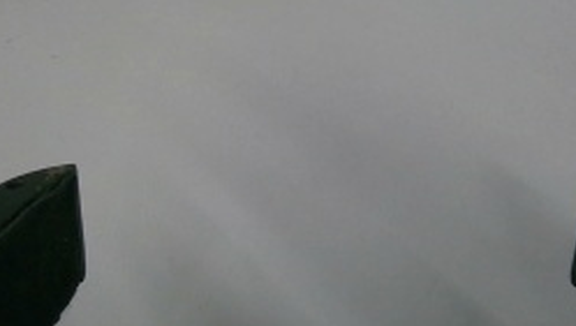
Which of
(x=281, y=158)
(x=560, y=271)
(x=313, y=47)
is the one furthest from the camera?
(x=313, y=47)

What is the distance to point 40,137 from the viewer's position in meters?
0.160

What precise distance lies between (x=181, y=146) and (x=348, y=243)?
58 millimetres

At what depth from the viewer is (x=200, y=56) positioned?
0.173m

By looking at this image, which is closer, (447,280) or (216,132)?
(447,280)

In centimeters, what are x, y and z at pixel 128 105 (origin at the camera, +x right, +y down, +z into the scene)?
(-5.3, -1.9, 16.4)

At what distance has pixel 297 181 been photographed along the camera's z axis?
141mm

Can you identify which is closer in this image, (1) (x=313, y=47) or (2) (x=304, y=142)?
(2) (x=304, y=142)

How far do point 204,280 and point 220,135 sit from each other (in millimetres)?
46

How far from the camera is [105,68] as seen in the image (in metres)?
0.175

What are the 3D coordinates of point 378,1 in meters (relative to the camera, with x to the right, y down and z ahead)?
(0.032, -0.059, 0.180)

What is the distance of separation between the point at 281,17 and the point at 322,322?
4.31 inches

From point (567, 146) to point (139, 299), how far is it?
121mm

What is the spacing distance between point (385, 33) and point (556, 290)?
0.095m

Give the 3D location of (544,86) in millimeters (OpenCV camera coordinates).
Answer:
(77, -23, 151)

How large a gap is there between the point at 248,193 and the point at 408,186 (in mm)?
44

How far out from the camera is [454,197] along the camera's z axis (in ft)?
0.438

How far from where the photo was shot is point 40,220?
2.93 inches

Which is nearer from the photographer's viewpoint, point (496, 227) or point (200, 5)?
point (496, 227)

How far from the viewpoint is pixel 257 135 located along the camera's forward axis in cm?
15.2

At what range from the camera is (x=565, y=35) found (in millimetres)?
162

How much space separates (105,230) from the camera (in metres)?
0.138

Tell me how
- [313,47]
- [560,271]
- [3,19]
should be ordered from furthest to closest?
1. [3,19]
2. [313,47]
3. [560,271]
